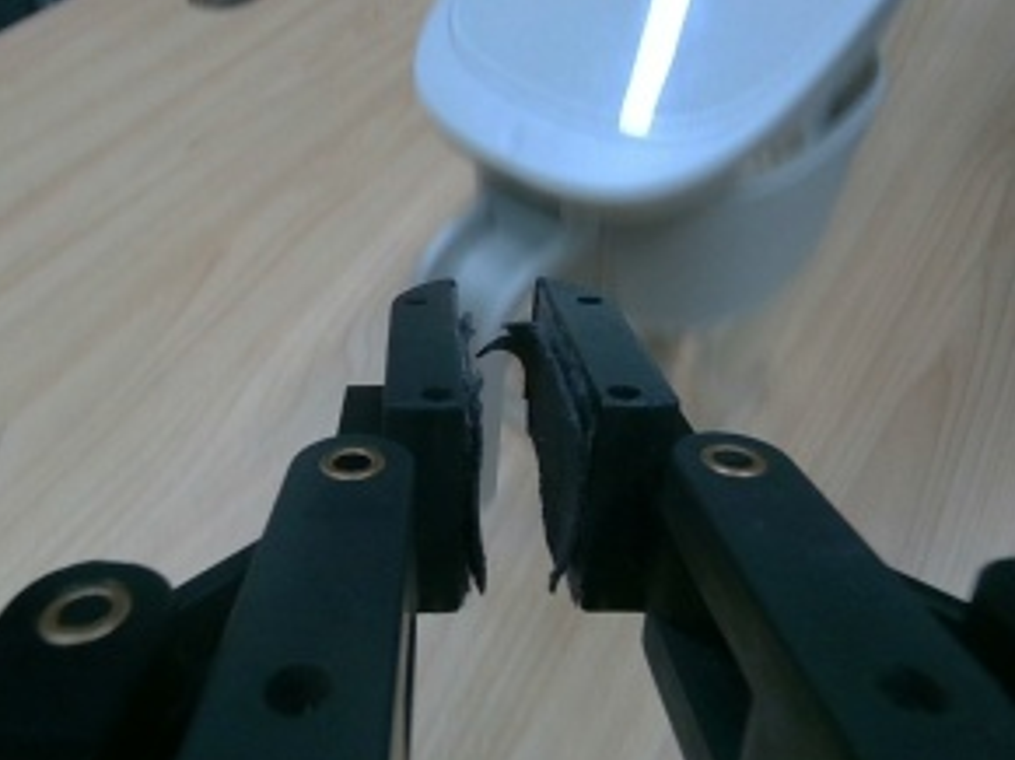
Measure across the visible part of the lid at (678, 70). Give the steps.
True size: about 7.2 cm
Edge pixels: (418, 70), (838, 70)
Apparent size = 838 - 418 = 420 px
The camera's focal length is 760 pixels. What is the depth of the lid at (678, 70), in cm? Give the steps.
Depth = focal length * true size / apparent size = 760 * 7.2 / 420 = 13.0 cm
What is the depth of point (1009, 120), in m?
0.304
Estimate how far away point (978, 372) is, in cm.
22.8
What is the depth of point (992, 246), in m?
0.261
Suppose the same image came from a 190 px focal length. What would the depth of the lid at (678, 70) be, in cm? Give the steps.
Depth = focal length * true size / apparent size = 190 * 7.2 / 420 = 3.3 cm
